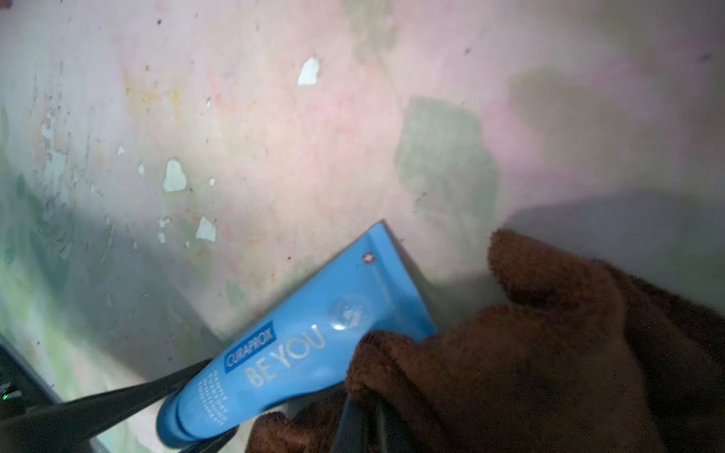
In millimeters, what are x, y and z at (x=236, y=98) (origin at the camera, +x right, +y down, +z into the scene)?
(-61, -60, 122)

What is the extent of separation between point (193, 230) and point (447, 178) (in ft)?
0.459

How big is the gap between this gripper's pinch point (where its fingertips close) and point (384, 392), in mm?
20

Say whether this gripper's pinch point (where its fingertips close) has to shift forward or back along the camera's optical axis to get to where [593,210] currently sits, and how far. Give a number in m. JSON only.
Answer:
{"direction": "back", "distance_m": 0.021}

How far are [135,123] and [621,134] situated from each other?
0.757ft

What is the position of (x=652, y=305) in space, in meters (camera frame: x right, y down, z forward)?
(0.077, 0.018, 0.067)

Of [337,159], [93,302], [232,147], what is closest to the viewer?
[337,159]

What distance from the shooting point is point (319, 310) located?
0.321ft

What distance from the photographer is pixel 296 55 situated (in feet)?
0.351

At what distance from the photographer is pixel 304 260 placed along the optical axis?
0.384ft

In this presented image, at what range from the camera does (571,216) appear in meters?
0.076

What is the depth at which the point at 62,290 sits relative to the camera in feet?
0.742

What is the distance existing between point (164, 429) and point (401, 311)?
13.6 centimetres

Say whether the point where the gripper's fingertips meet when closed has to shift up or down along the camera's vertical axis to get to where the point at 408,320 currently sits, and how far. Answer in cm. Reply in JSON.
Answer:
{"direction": "up", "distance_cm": 2.1}

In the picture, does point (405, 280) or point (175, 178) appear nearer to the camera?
point (405, 280)

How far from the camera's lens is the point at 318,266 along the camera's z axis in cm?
11.4

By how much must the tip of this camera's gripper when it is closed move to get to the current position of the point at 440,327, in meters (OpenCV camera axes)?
(0.028, -0.017, 0.001)

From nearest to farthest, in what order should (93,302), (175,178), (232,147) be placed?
(232,147) → (175,178) → (93,302)

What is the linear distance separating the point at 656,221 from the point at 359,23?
0.111 meters

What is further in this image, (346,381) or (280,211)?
(280,211)

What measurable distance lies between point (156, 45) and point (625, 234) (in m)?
0.223

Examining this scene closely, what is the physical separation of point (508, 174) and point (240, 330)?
0.145 meters

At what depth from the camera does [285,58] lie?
109mm

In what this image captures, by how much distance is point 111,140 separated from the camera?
0.168 meters

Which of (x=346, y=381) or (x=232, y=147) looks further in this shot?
(x=232, y=147)

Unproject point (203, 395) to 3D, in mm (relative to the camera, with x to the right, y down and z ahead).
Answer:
(-76, 72, 120)

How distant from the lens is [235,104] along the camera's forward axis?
123 millimetres
